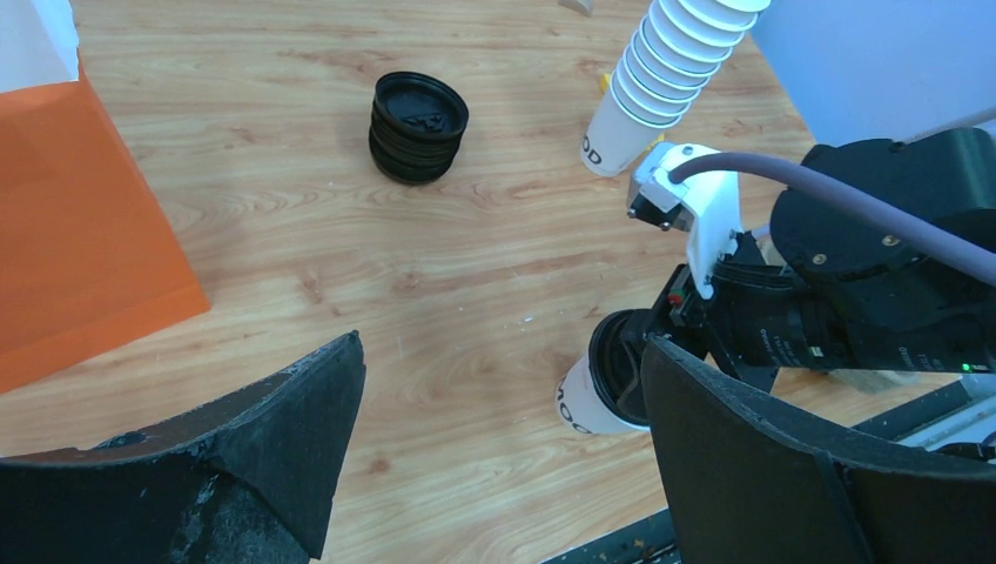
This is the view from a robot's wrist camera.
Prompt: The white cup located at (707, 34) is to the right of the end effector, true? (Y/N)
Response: Y

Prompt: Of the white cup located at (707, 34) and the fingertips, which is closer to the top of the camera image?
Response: the white cup located at (707, 34)

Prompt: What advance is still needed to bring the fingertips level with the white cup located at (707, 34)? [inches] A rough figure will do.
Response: 15 in

